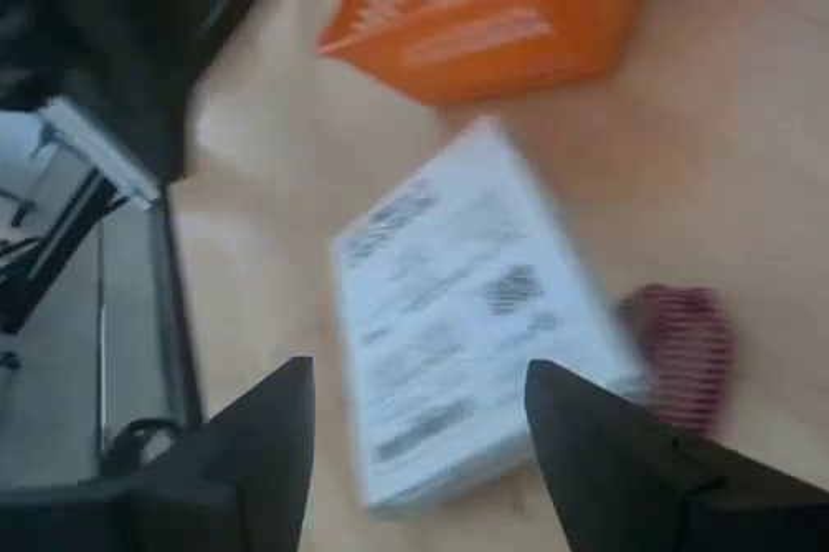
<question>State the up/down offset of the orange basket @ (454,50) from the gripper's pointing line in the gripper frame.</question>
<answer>7.0 centimetres up</answer>
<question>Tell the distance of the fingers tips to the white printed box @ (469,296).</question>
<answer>5.5 centimetres</answer>
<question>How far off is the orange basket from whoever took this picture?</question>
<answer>19.1 centimetres</answer>
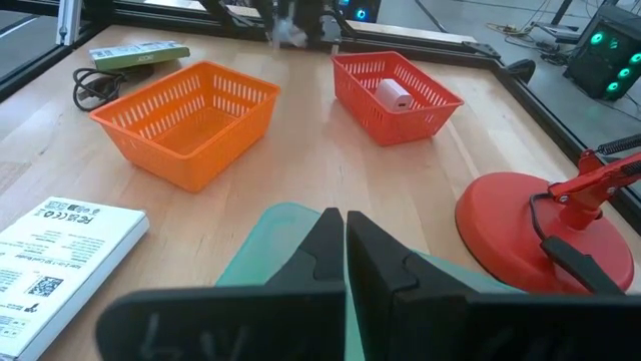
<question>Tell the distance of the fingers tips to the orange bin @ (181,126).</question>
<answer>32.7 centimetres</answer>
